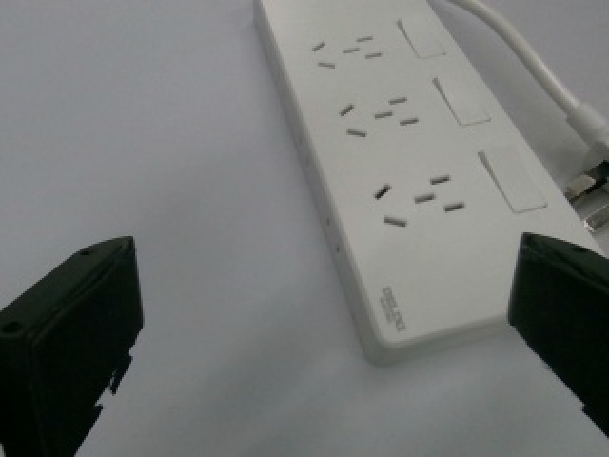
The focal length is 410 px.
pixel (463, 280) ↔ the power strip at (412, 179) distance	4cm
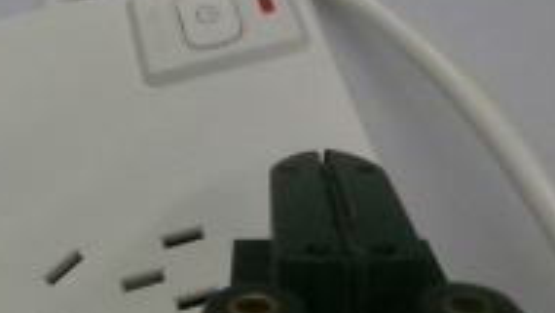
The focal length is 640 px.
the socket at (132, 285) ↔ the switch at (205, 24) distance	6cm
